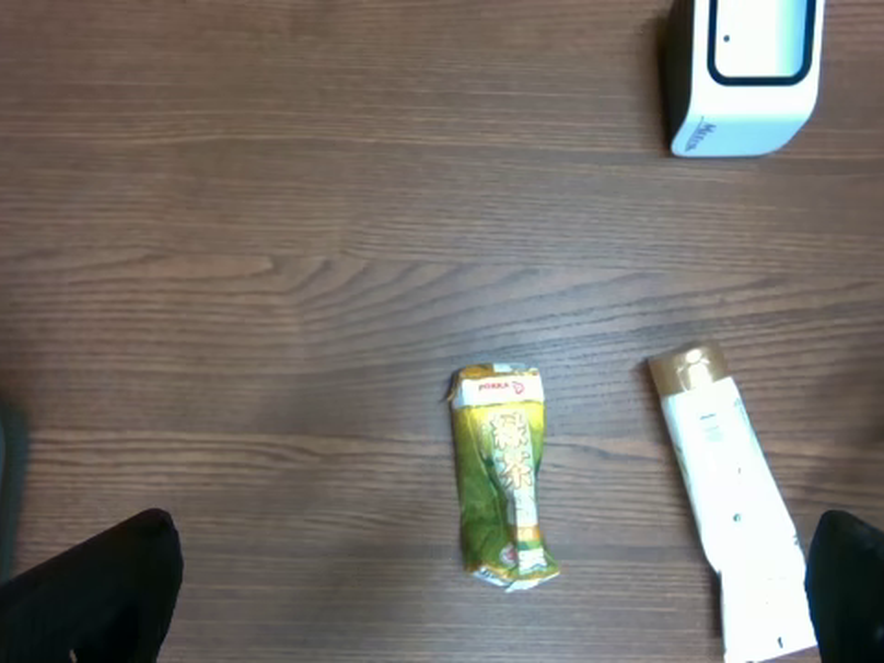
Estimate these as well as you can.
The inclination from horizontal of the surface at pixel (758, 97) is 20°.
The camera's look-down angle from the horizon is 82°.
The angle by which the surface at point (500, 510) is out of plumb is 35°.
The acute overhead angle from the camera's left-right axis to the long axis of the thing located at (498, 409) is 89°.
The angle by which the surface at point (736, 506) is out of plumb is 78°.
